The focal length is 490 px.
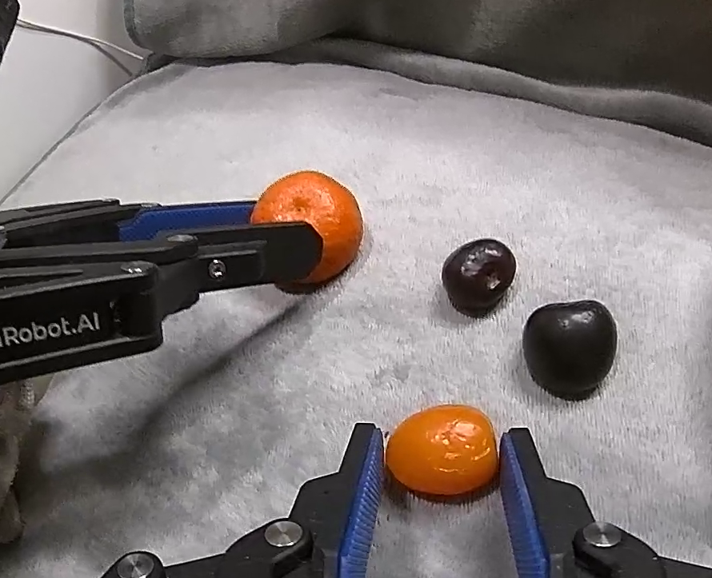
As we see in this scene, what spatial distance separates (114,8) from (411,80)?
31.0cm

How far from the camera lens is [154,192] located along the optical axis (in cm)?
25.4

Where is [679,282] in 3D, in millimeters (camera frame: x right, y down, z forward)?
(106, -3, 138)

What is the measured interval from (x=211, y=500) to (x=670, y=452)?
5.18 inches

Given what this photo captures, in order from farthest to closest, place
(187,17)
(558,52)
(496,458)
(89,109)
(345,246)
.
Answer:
1. (89,109)
2. (187,17)
3. (558,52)
4. (345,246)
5. (496,458)

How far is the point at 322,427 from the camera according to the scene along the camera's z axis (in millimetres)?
141

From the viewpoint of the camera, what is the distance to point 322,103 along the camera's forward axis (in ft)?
0.868

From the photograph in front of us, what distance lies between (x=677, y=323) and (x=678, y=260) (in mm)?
28

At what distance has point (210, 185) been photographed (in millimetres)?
241

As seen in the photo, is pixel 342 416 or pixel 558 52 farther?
pixel 558 52

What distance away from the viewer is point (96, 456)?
6.06 inches

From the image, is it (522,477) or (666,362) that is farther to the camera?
(666,362)

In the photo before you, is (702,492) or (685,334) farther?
(685,334)

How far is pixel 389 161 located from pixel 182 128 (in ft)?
0.526

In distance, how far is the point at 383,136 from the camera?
0.751 ft

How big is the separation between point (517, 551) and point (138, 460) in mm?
125

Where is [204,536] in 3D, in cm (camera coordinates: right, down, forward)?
(-4.7, 7.0, 12.6)

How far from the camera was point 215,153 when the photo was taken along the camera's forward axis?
26.2cm

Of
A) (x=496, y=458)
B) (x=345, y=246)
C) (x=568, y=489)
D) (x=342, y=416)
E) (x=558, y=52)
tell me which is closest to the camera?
(x=568, y=489)

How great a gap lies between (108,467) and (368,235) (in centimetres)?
12.9

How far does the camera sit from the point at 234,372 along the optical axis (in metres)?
0.163

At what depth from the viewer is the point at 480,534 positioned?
10.9 cm

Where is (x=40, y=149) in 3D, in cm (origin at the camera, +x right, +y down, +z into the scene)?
(-28.5, -12.4, 36.1)
